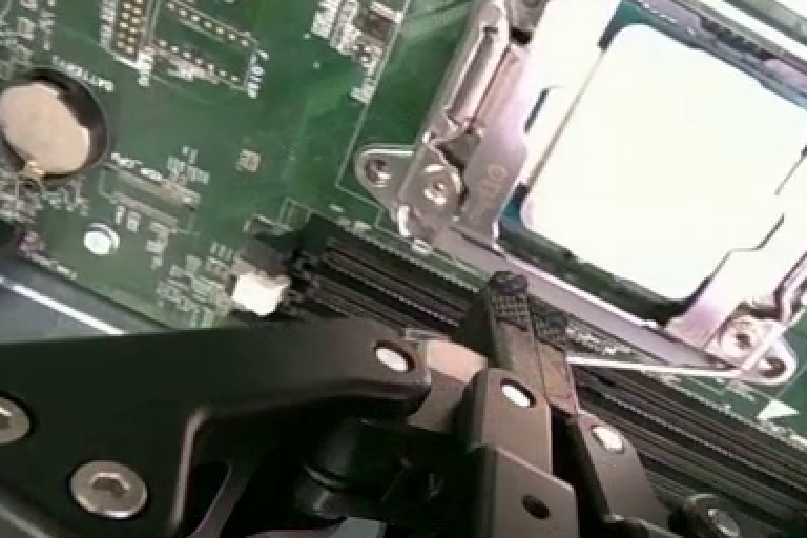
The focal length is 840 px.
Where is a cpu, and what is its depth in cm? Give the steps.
Pixel: (677, 154)
Edge pixels: (616, 272), (727, 65)
Apparent span = √((727 − 616)² + (272 − 65)²) = 235 px
Real span ≈ 4.2 cm
Depth = focal length × real span ÷ apparent span = 840 × 4.2 ÷ 235 = 15.0 cm
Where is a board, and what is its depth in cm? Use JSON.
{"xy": [198, 64], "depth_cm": 16.3}
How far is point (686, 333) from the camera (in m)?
0.172
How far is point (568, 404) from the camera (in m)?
0.130
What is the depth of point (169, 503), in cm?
7.3
